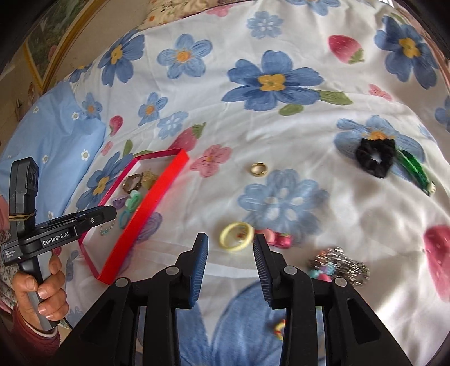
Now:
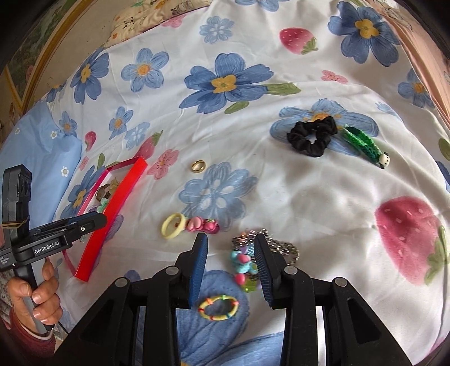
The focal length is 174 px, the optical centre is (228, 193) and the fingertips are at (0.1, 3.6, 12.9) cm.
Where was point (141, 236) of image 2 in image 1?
[189, 242]
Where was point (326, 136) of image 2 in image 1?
[390, 159]
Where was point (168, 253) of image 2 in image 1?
[232, 268]
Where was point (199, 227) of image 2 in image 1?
[272, 242]
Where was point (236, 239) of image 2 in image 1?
[317, 257]
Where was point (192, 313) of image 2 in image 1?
[265, 335]
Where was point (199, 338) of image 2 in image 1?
[270, 360]
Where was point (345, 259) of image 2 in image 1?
[403, 279]
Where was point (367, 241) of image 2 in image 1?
[419, 263]
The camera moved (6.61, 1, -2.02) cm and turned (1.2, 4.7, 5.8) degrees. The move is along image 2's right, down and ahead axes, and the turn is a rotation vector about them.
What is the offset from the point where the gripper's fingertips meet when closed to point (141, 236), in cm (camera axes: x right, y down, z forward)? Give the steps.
In image 1: (189, 242)
Lens distortion: too large to triangulate
Depth ~ 21.9 cm
Right of the camera ~ -12.3 cm
Down from the camera ~ 6.1 cm
From the fingertips = (right, down, depth) - fingertips = (-12.3, 6.1, 21.9) - (0.1, 3.6, 12.9) = (-12.4, 2.5, 9.0) cm
Would closing now pinch that exact spot? no
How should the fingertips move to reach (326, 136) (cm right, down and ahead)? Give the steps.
In image 1: (390, 159)
Lens distortion: too large to triangulate
Depth ~ 17.9 cm
Right of the camera ~ 11.9 cm
Down from the camera ~ -6.9 cm
From the fingertips = (right, down, depth) - fingertips = (11.9, -6.9, 17.9) - (0.1, 3.6, 12.9) = (11.8, -10.5, 5.0) cm
Would closing now pinch that exact spot? no
